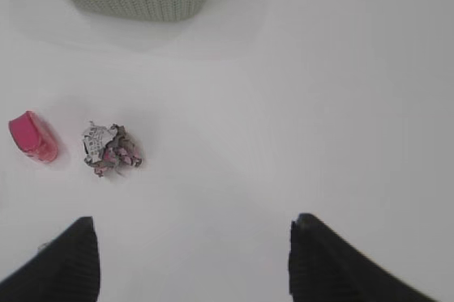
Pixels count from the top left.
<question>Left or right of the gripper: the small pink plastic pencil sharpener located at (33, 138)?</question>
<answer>left</answer>
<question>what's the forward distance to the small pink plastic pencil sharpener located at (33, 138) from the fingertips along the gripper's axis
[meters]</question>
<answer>0.171 m</answer>
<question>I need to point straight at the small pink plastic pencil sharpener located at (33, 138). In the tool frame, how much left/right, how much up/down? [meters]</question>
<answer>0.113 m left, 0.044 m down</answer>
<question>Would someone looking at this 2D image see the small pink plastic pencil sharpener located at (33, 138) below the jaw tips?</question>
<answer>no</answer>
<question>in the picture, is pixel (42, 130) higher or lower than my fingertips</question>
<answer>higher</answer>
